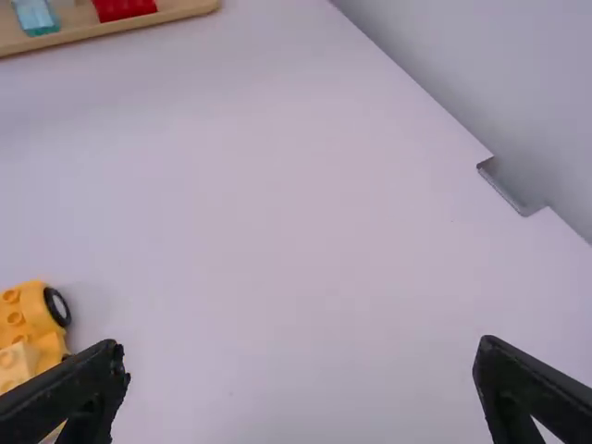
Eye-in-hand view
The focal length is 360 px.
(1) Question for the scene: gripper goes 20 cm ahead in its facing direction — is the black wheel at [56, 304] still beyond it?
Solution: no
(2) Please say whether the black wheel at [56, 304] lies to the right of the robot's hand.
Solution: no
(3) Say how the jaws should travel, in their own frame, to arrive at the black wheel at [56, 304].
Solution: left 15.5 cm; down 7.3 cm; forward 11.4 cm
